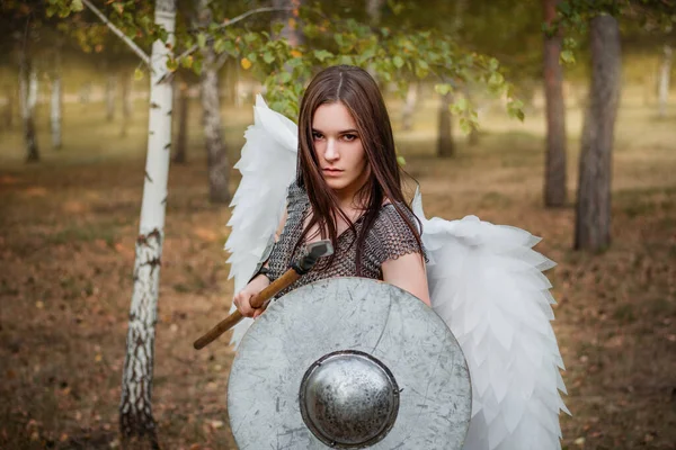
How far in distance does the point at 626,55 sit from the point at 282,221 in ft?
73.4

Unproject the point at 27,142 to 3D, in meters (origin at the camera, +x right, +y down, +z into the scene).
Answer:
(-10.53, -2.81, 26.98)

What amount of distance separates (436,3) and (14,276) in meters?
12.8

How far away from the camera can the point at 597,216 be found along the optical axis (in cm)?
1106

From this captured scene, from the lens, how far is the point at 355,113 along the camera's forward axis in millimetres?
2385

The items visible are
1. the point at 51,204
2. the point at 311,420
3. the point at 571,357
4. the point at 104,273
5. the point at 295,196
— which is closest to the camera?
the point at 311,420

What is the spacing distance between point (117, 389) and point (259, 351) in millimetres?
4605

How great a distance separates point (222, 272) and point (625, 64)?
26011 millimetres

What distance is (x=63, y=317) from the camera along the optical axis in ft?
27.5

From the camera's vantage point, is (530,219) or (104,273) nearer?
(104,273)

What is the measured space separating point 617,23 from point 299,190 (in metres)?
8.32

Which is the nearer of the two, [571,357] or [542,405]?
[542,405]

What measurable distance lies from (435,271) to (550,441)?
2.40 feet

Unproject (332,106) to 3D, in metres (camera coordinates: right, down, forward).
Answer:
(-0.02, -0.36, 2.41)

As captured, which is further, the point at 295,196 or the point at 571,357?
the point at 571,357

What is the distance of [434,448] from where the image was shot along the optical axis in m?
2.16

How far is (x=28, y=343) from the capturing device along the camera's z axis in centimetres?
742

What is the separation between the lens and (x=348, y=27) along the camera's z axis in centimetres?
507

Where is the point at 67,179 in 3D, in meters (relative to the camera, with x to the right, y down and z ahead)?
(-7.55, -1.27, 22.14)

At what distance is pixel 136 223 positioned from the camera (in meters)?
14.3

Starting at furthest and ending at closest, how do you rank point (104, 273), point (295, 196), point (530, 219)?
point (530, 219), point (104, 273), point (295, 196)

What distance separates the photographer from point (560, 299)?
910 centimetres

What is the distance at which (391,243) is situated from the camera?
2375 millimetres
